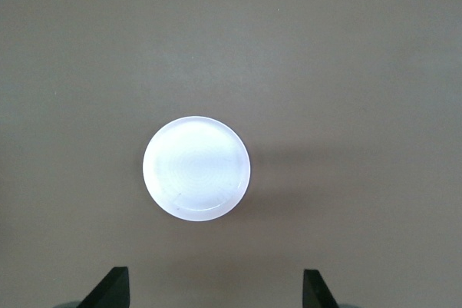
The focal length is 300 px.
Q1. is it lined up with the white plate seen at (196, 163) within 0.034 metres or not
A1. no

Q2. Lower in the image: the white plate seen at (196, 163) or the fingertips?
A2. the fingertips

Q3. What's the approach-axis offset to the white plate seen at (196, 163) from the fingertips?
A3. 365 millimetres

